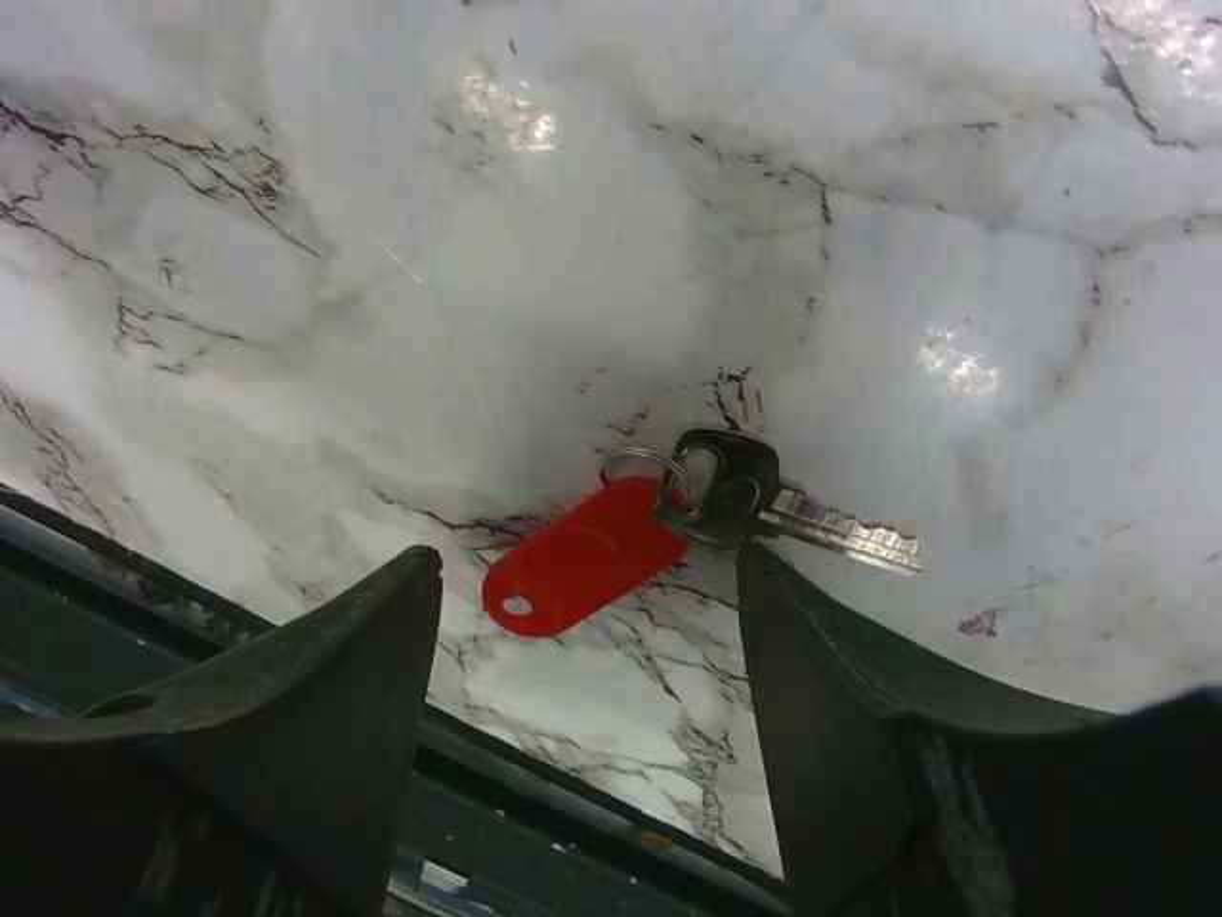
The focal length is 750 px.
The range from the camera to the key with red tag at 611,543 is 0.147 m.
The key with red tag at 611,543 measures 0.021 m across.
